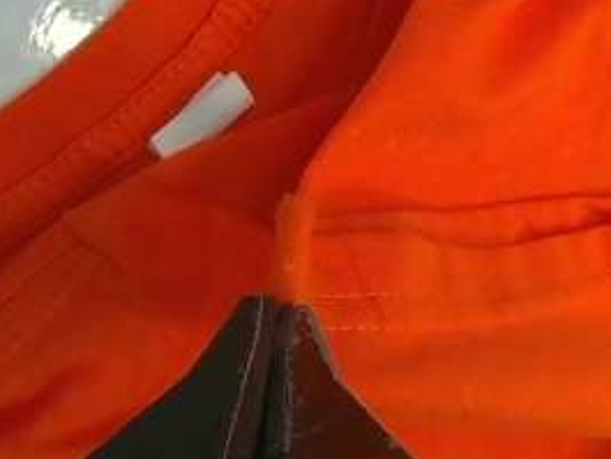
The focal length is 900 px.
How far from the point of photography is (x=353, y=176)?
219mm

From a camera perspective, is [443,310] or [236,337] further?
[443,310]

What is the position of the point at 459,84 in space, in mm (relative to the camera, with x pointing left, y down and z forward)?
(-38, -36, 220)

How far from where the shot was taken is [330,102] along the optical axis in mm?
218

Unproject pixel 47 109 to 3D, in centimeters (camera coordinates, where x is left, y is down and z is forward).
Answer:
(5.8, -2.7, 20.2)

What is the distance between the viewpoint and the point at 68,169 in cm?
20.4

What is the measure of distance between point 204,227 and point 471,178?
0.241 feet

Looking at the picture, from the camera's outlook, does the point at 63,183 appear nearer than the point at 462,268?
Yes

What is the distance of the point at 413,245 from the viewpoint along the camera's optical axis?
23.1 cm

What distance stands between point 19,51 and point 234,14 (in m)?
0.050

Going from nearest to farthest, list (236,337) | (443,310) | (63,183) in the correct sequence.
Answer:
(236,337), (63,183), (443,310)

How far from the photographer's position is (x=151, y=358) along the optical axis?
0.204 meters

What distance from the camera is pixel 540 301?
0.249 meters

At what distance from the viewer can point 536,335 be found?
25.0 cm

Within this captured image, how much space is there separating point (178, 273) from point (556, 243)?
0.355ft

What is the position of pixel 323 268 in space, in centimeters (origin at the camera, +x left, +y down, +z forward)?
(-0.5, 0.9, 22.4)

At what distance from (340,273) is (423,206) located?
2.8 centimetres

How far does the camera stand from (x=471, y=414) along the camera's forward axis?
250mm

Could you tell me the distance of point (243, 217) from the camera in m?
0.210

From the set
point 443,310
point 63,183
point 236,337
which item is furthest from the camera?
point 443,310

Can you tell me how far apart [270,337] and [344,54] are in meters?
0.118

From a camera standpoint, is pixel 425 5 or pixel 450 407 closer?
pixel 425 5

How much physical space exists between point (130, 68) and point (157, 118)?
1.3cm
